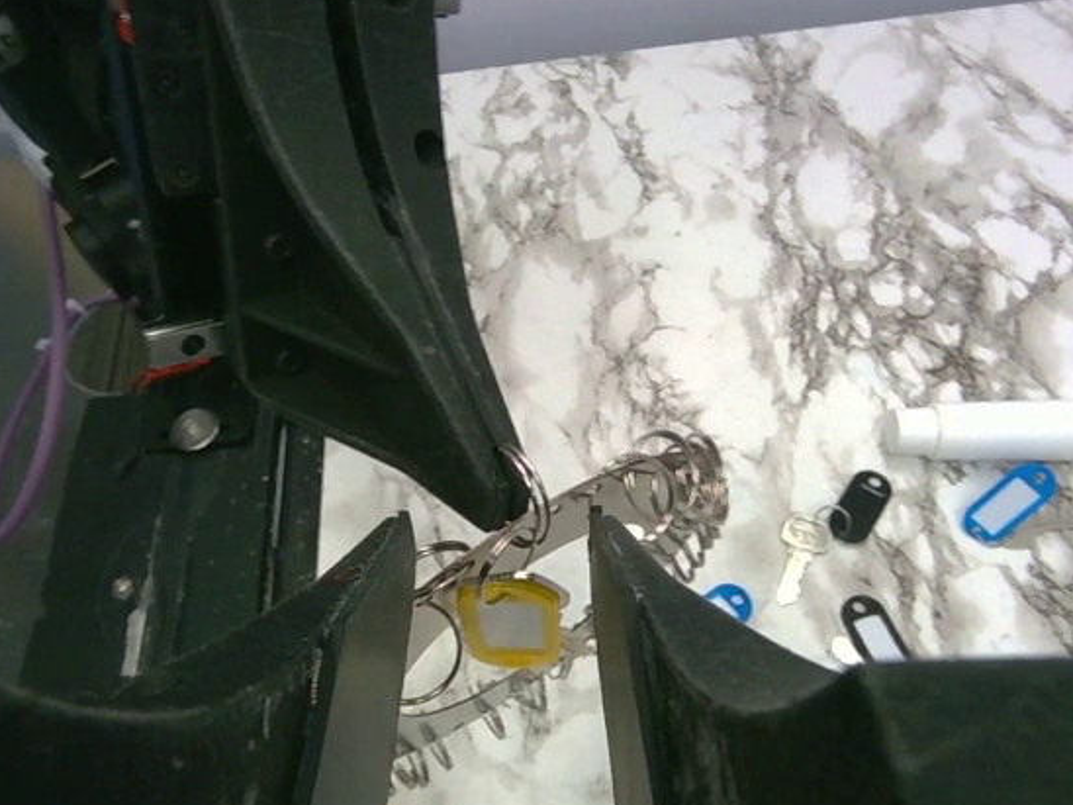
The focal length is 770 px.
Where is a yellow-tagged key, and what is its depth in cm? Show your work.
Position in the image: (512, 627)
Endpoints: (461, 619), (560, 619)
Size in pixels = 560 - 461 = 99 px
Physical size ≈ 2.1 cm
Depth = focal length · physical size / size in pixels = 770 · 2.1 / 99 = 16.3 cm
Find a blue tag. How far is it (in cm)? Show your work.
Position in the image: (1028, 484)
Endpoints: (972, 535), (1049, 469)
Size in pixels = √((1049 - 972)² + (535 - 469)²) = 101 px
Physical size ≈ 4.9 cm
Depth = focal length · physical size / size in pixels = 770 · 4.9 / 101 = 37.4 cm
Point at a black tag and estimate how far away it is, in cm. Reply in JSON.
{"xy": [864, 500], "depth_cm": 40.9}
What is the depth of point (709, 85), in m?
0.611
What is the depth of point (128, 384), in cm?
49.6
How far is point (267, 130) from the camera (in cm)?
14.6
